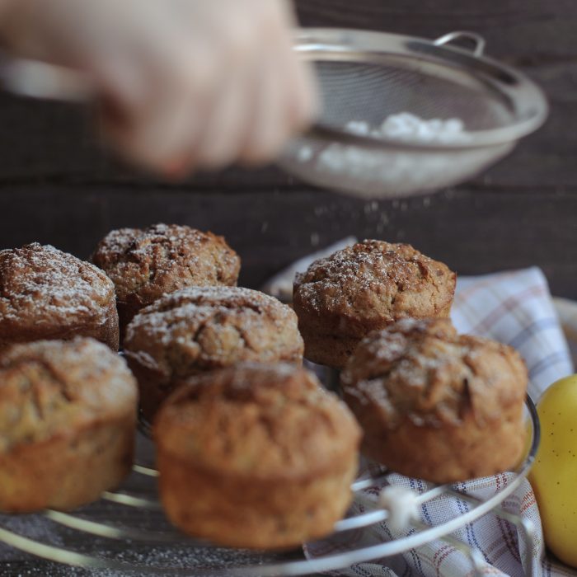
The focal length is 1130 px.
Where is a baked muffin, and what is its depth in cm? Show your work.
Location: (255, 457)
Opposite edges: (157, 452), (356, 462)
Size in pixels = √((356 - 157)² + (462 - 452)²) = 199 px
Physical size ≈ 7.2 cm
Depth = focal length × physical size / size in pixels = 1130 × 7.2 / 199 = 40.9 cm
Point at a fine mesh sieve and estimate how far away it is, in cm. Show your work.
Location: (415, 93)
Opposite edges: (288, 145), (546, 103)
Size in pixels = √((546 - 288)² + (145 - 103)²) = 261 px
Physical size ≈ 12.6 cm
Depth = focal length × physical size / size in pixels = 1130 × 12.6 / 261 = 54.6 cm
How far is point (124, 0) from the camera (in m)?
0.324
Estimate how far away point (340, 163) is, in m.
0.444
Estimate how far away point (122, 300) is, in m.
0.546
